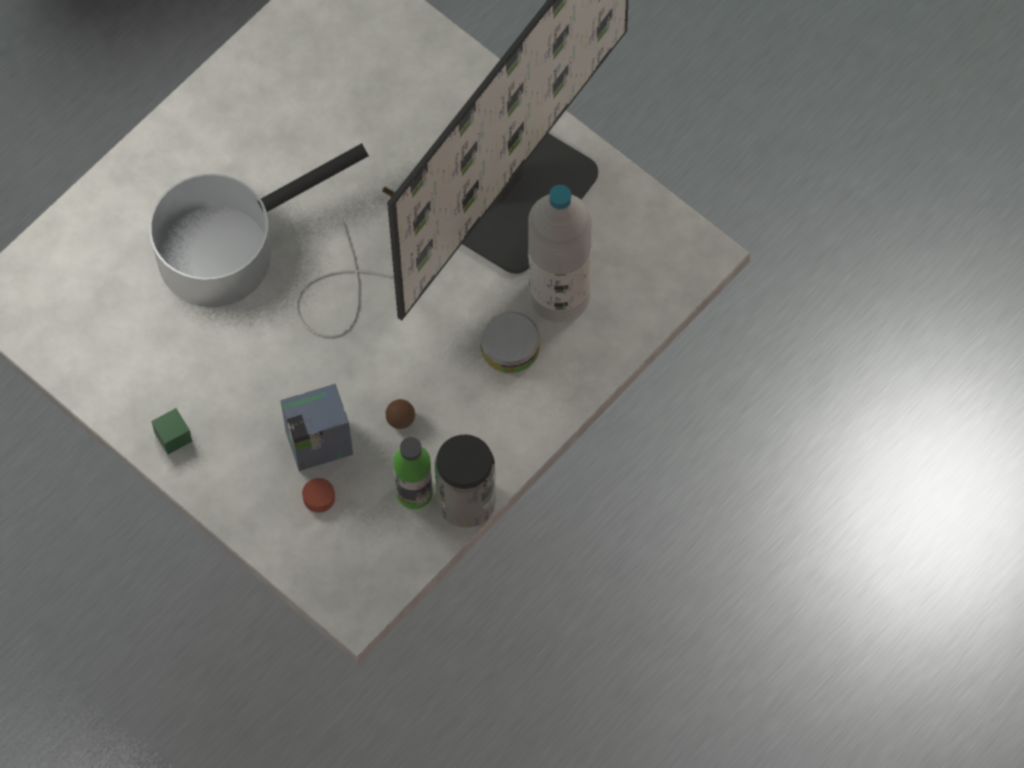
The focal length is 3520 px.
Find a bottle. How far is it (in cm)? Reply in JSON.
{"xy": [559, 255], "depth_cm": 487.1}
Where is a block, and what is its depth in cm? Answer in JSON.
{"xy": [171, 431], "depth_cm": 495.5}
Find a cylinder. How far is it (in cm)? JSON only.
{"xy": [318, 495], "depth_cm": 493.4}
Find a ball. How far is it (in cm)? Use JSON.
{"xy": [400, 414], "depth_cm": 496.2}
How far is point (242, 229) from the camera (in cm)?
512.9
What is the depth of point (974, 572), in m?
5.892
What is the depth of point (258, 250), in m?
5.012
